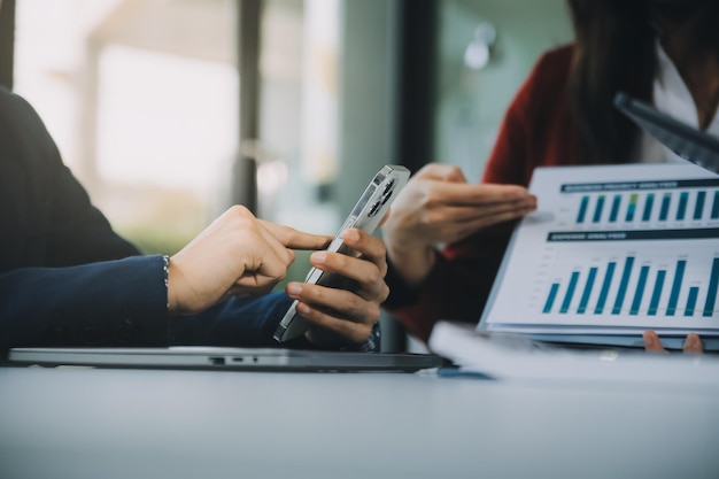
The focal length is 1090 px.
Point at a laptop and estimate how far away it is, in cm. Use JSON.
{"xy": [225, 360], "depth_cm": 78.6}
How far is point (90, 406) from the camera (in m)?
0.618
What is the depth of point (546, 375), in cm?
60.3
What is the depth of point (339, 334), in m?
0.904
